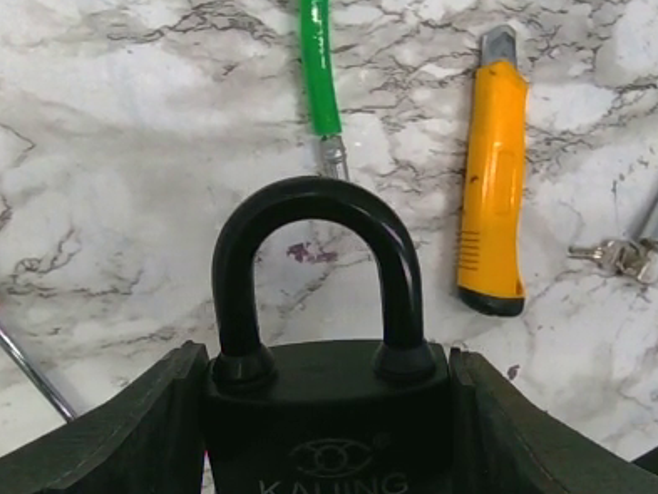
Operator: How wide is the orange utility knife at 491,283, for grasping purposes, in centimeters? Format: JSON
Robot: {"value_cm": 2.9}
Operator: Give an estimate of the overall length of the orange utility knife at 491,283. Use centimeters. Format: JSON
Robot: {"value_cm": 13.9}
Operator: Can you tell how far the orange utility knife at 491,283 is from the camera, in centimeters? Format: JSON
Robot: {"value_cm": 32.9}
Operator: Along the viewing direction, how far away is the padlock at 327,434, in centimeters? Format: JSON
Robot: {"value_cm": 13.0}
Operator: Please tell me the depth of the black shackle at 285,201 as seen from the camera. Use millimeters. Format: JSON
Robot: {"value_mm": 125}
